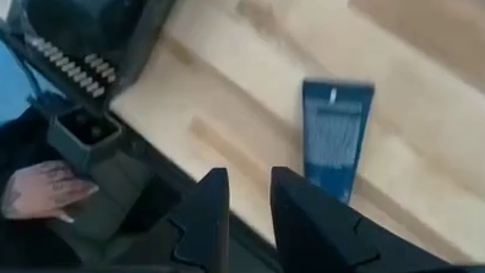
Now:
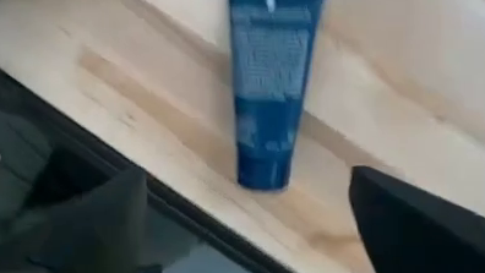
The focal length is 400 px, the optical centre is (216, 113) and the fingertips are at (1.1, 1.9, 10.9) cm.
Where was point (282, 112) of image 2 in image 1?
[339, 174]
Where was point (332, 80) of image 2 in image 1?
[378, 154]
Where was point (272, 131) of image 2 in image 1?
[331, 188]
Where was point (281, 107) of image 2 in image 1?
[338, 170]
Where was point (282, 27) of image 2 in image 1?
[341, 114]
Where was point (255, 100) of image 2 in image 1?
[319, 165]
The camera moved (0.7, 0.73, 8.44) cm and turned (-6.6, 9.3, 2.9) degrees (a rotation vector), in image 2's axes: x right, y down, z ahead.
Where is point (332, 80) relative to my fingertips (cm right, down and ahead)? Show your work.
Same point in image 1: (378, 154)
Lens distortion: small
Without the rotation = (378, 154) rotated by (6.6, -9.3, -2.9) degrees = (307, 101)
Shift in x = 307 - 332 = -25 px
Pixels from centre = 307 - 216 = 91 px
Depth = (focal length × move right - pixels from centre × move ahead) / shift = (400 × 0.7 - 91 × 8.44) / (-25) = (280 - 768.04) / (-25) = -488.04 / (-25) = 19.5 cm
Right of the camera = (x - centre x) × depth / focal length = (332 - 216) × 19.5 / 400 = 5.7 cm
Down from the camera = (y - centre y) × depth / focal length = (80 - 113) × 19.5 / 400 = -1.6 cm
Offset = (right, down, depth) - fingertips = (5.7, -1.6, 19.5) - (1.1, 1.9, 10.9) = (4.6, -3.5, 8.6) cm
Would the fingertips close on that exact spot? no
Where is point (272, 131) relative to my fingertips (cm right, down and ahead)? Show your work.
Same point in image 1: (331, 188)
Lens distortion: small
Without the rotation = (331, 188) rotated by (6.6, -9.3, -2.9) degrees = (264, 135)
Shift in x = 264 - 272 = -8 px, too small to triangulate
Estimated depth ≈ 19.6 cm
Right of the camera = (x - centre x) × depth / focal length = (272 - 216) × 19.6 / 400 = 2.7 cm
Down from the camera = (y - centre y) × depth / focal length = (131 - 113) × 19.6 / 400 = 0.9 cm
Offset = (right, down, depth) - fingertips = (2.7, 0.9, 19.6) - (1.1, 1.9, 10.9) = (1.6, -1.0, 8.7) cm
Would the fingertips close on that exact spot? no
